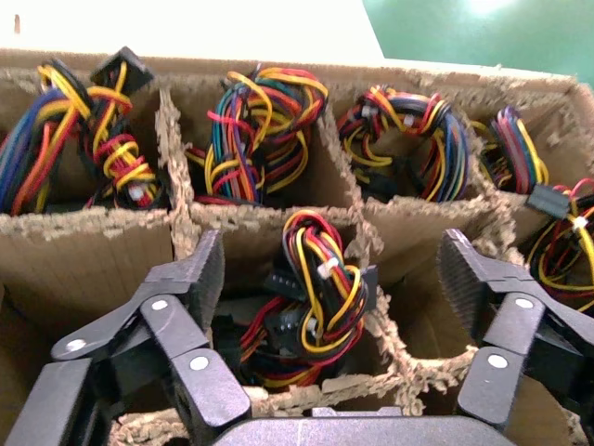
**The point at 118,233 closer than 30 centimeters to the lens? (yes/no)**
Yes

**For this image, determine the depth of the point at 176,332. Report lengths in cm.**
9.6 centimeters

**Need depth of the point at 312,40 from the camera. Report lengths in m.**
0.670 meters

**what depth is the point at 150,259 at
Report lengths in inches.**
8.1 inches

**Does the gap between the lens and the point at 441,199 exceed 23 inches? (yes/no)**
No

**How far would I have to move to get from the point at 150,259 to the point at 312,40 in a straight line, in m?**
0.573 meters

